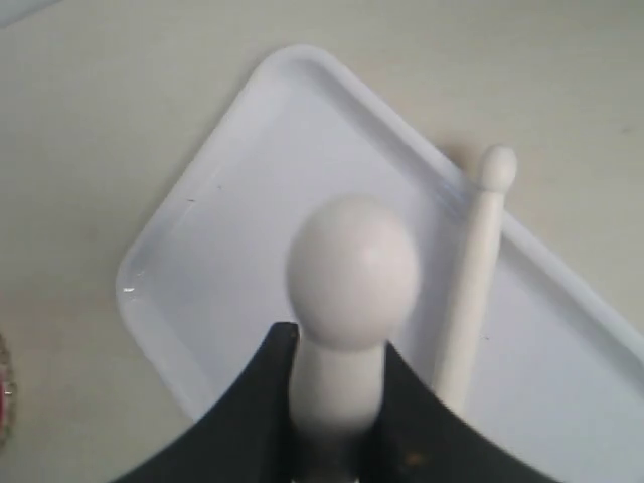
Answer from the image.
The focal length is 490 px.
the white tray at (252, 201) z-depth = 0.26 m
depth to pixel (433, 451) = 0.07 m
estimated 3D distance, pixel (144, 84) to the white tray at (252, 201) = 0.10 m
real distance pixel (423, 194) to pixel (143, 122) = 0.18 m
deeper object, pixel (144, 84) vs pixel (521, 255) = pixel (144, 84)
camera depth of pixel (423, 194) = 0.22 m
